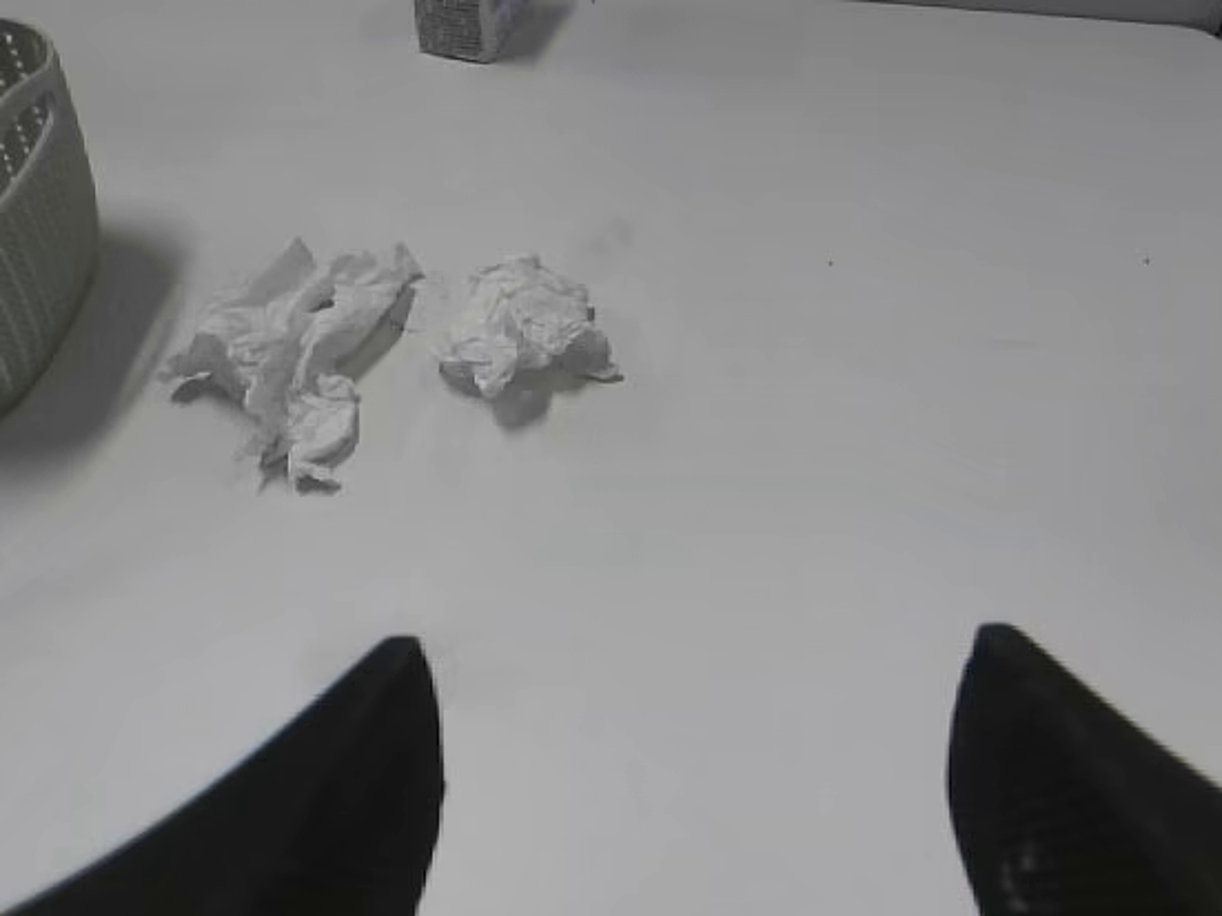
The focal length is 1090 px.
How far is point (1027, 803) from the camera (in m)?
0.099
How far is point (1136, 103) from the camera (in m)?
0.564
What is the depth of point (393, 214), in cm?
48.5
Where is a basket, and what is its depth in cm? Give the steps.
Position in the image: (47, 178)
Endpoints: (48, 43), (48, 362)
Span in pixels = 362 - 43 = 319 px
Physical span ~ 11.6 cm
Distance from the camera = focal length * physical span / span in pixels = 1090 * 11.6 / 319 = 39.6 cm
